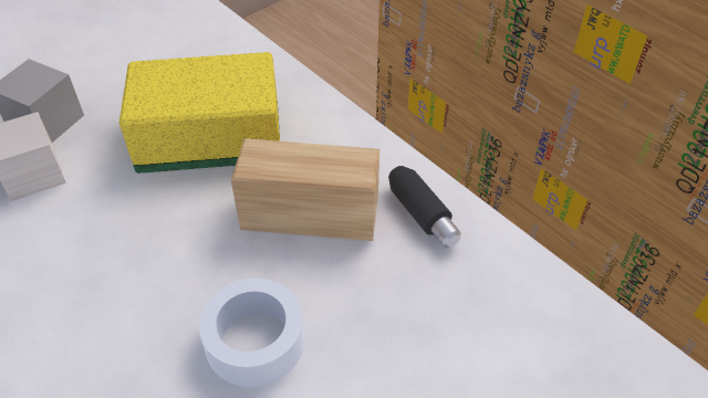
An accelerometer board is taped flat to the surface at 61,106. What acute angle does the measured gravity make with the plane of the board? 0°
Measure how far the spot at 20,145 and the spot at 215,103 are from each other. 107 millimetres
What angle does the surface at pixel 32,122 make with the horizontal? 0°
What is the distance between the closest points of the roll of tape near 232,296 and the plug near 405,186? 81 millimetres
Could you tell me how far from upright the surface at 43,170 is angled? 0°
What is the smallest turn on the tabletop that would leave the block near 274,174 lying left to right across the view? 6°
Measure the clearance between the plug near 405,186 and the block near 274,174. 7 millimetres
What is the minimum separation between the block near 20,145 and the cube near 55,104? 5 millimetres
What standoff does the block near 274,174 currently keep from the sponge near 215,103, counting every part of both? 19 millimetres
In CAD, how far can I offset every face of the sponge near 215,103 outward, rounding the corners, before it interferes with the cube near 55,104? 36 millimetres
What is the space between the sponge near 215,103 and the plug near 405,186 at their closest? 66 millimetres
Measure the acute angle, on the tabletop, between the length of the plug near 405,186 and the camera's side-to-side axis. 60°
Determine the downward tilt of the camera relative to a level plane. 48°
